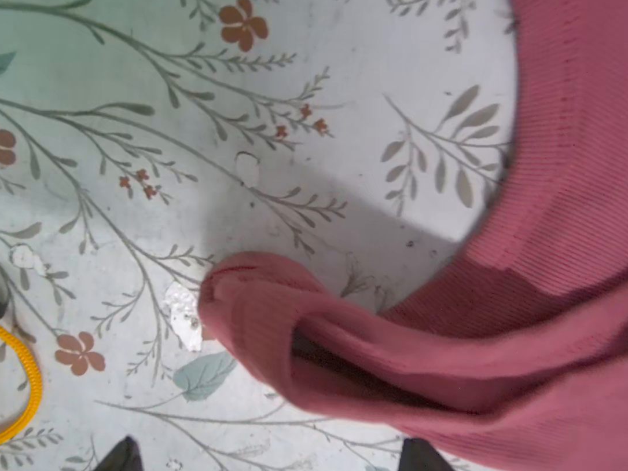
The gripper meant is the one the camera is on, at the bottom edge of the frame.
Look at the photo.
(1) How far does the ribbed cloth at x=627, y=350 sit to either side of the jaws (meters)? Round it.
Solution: 0.14 to the right
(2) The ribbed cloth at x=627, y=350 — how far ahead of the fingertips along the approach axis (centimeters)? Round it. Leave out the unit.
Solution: 6
